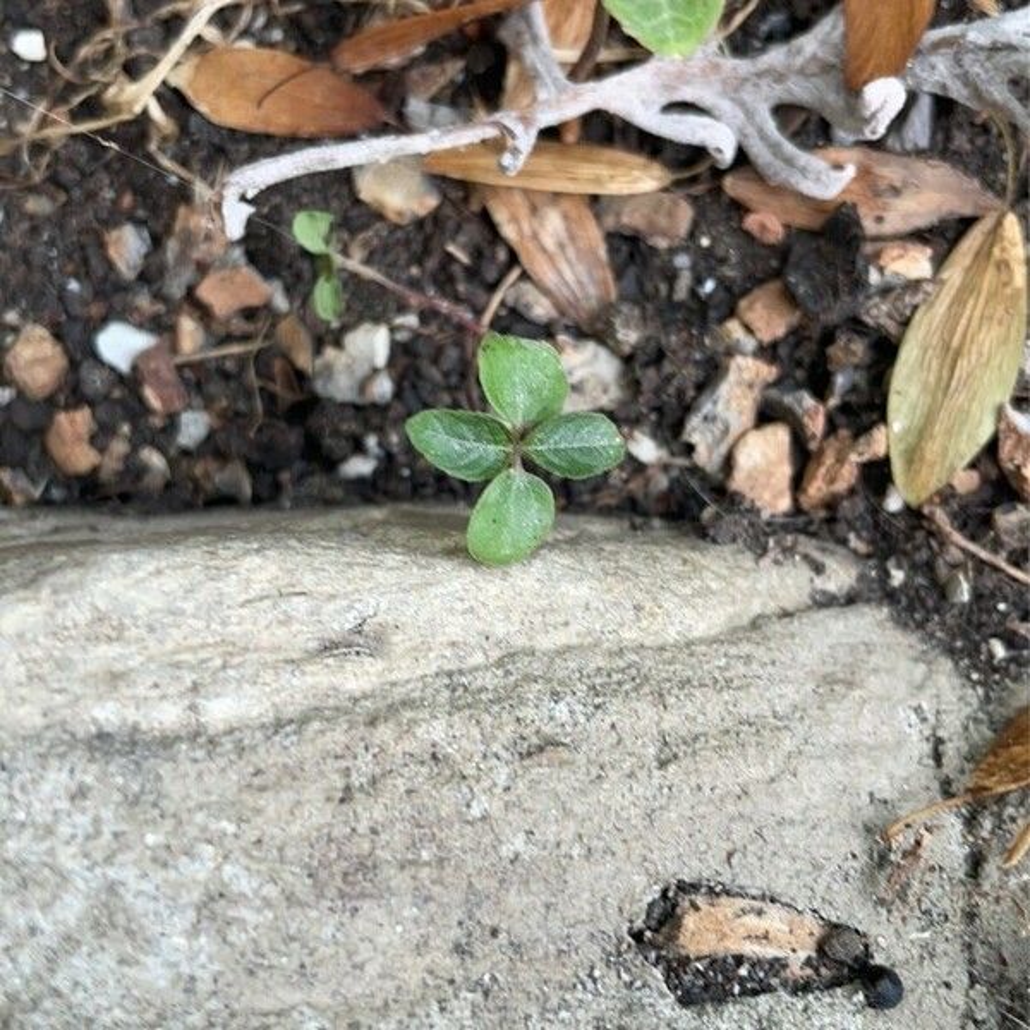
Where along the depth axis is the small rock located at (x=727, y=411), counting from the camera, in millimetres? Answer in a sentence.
From where the picture was taken, the small rock located at (x=727, y=411) is about 294 mm away.
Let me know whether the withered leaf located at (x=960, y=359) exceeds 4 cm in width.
no
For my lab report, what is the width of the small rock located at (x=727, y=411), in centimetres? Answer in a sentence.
The estimated width of the small rock located at (x=727, y=411) is 0.9 cm.
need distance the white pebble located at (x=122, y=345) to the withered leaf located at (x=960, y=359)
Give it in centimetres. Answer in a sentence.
In the real scene, the white pebble located at (x=122, y=345) and the withered leaf located at (x=960, y=359) are separated by 12.4 cm, point to point.
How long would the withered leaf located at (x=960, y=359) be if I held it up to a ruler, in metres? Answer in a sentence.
The actual length of the withered leaf located at (x=960, y=359) is close to 0.044 m.
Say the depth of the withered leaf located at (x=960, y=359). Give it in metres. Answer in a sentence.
From the viewpoint of this photo, the withered leaf located at (x=960, y=359) is 0.290 m away.
